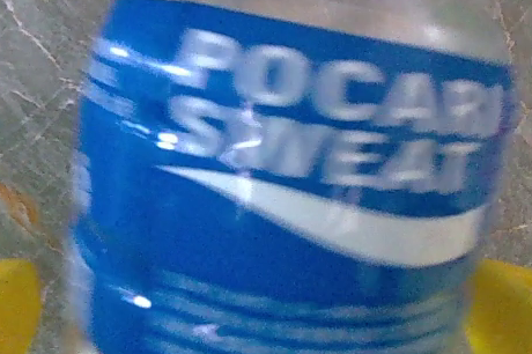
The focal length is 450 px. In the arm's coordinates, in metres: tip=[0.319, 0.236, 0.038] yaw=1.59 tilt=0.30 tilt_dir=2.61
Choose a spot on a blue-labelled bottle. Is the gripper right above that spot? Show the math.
Blue-labelled bottle: at (290, 174)
Where the gripper would land: (250, 280)
Error right in the image ~ 0.001 m
Error up in the image ~ 0.033 m
Image right, in the arm's axes = (cos(yaw), sin(yaw)) = (cos(1.59), sin(1.59)) = (-0.019, 1.000)
Image up, in the arm's axes = (-sin(yaw), cos(yaw)) = (-1.000, -0.019)
Move = error right * image right + error up * image up = 0.001 * (-0.019, 1.000) + 0.033 * (-1.000, -0.019) = (-0.033, 0.000) m
Target = tip + move = (0.319, 0.236) + (-0.033, 0.000) = (0.286, 0.236) m
Distance to move = sqrt((-0.033)**2 + 0.000**2) = 0.033 m
Lined up (within 0.02 m)? 0.033 >= 0.02, so no
